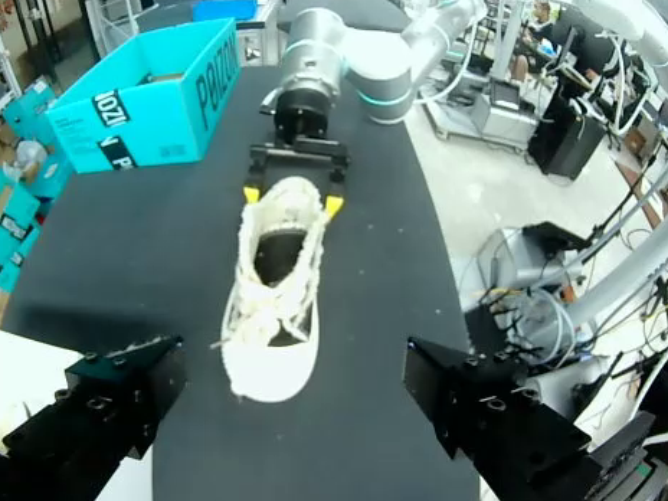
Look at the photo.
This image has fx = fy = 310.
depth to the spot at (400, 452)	26.4 cm
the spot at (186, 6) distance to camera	104.7 cm
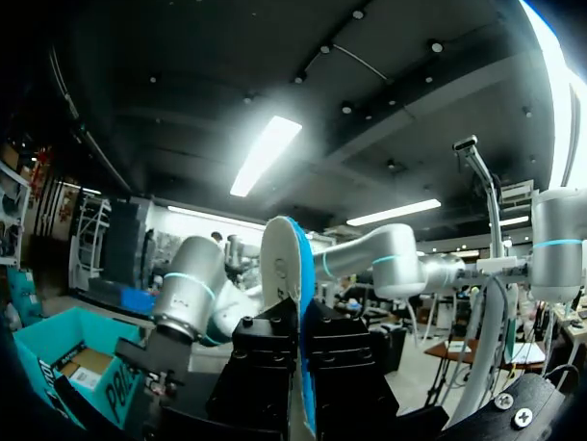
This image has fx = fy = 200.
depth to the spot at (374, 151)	306.1 cm
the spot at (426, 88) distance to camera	133.5 cm
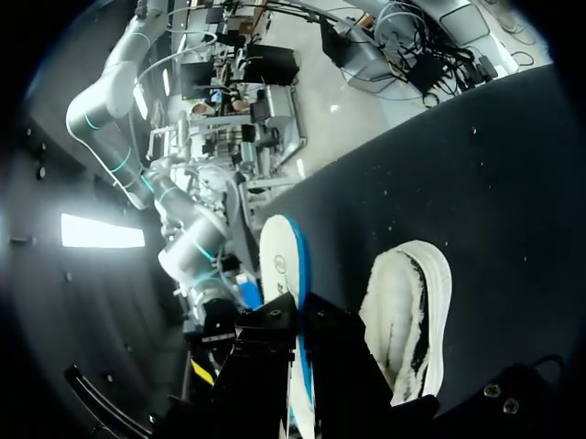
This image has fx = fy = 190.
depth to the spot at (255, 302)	141.7 cm
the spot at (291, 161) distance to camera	206.0 cm
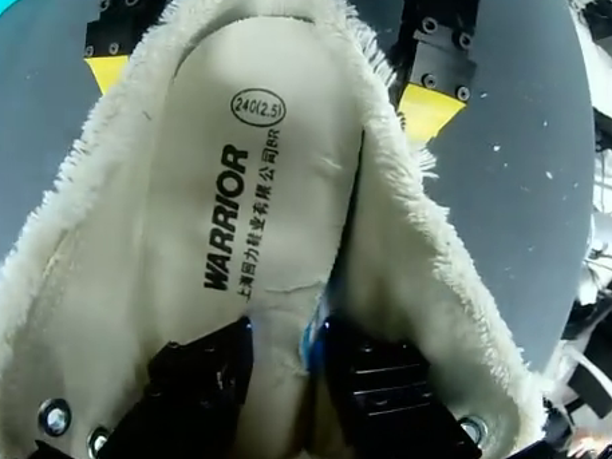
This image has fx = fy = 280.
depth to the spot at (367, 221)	8.1 cm
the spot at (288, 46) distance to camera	7.1 cm
